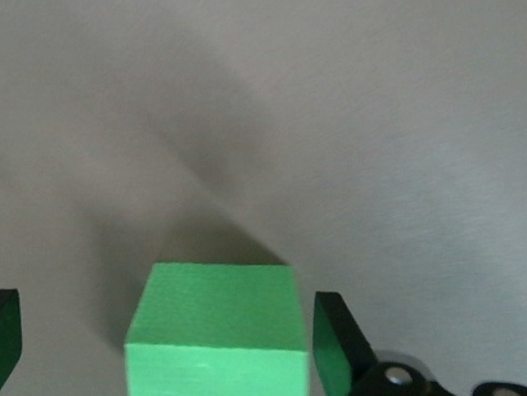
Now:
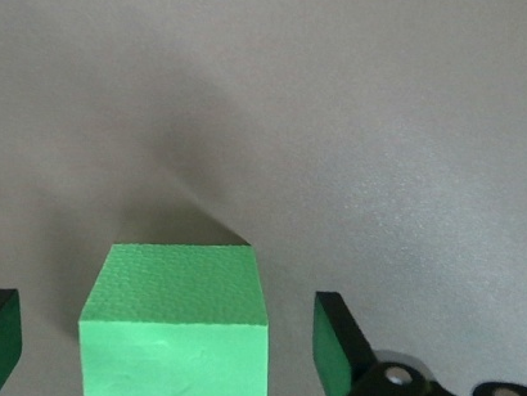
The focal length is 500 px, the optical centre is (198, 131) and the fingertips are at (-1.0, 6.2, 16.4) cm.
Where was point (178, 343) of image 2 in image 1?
[219, 366]
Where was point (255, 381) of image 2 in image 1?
out of view
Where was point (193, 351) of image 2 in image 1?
[233, 374]
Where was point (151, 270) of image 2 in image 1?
[192, 291]
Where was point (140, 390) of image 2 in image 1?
out of view
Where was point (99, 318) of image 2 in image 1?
[144, 340]
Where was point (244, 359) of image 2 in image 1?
[283, 383]
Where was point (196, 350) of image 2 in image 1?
[236, 373]
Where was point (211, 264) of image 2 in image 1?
[251, 285]
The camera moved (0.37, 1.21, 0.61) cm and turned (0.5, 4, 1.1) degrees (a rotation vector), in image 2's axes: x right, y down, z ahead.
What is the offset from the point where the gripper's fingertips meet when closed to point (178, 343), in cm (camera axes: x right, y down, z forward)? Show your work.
Same point in image 1: (219, 366)
Lens distortion: small
With the camera's turn undone = (219, 366) rotated by (-0.5, -4, -1.1) degrees = (189, 371)
Shift in y = 371 - 343 = 28 px
Pixels from centre = 371 - 131 = 240 px
Depth = (focal length × move down - pixels from centre × move ahead) / shift = (500 × 1.21 - 240 × 0.61) / 28 = (605 - 146.4) / 28 = 458.6 / 28 = 16.4 cm
Right of the camera = (x - centre x) × depth / focal length = (178 - 198) × 16.4 / 500 = -0.7 cm
Down from the camera = (y - centre y) × depth / focal length = (343 - 131) × 16.4 / 500 = 7.0 cm
From the fingertips = (right, down, depth) - fingertips = (-0.7, 7.0, 16.4) - (-1.0, 6.2, 16.4) = (0.3, 0.8, 0.0) cm
Between the fingers? yes
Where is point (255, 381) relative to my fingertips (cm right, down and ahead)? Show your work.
Same point in image 1: out of view, so can't triangulate
Depth by eye ≈ 15.8 cm
Right of the camera = (x - centre x) × depth / focal length = (255 - 198) × 15.8 / 500 = 1.8 cm
Down from the camera = (y - centre y) × depth / focal length = (381 - 131) × 15.8 / 500 = 7.9 cm
From the fingertips = (right, down, depth) - fingertips = (1.8, 7.9, 15.8) - (-1.0, 6.2, 16.4) = (2.8, 1.7, -0.6) cm
Between the fingers? maybe
